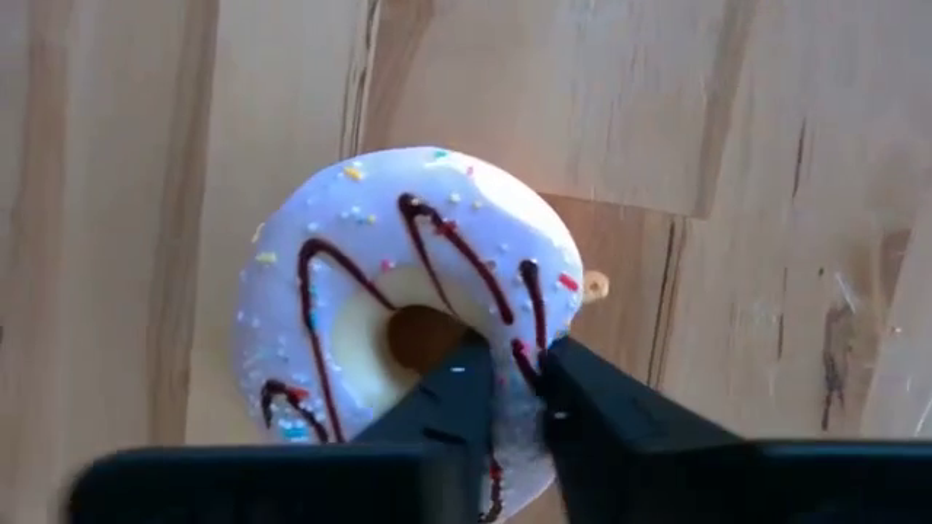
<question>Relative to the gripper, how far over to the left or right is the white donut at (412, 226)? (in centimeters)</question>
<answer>2.2cm to the left</answer>
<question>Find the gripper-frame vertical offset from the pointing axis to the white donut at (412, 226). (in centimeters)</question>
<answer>3.1cm up</answer>
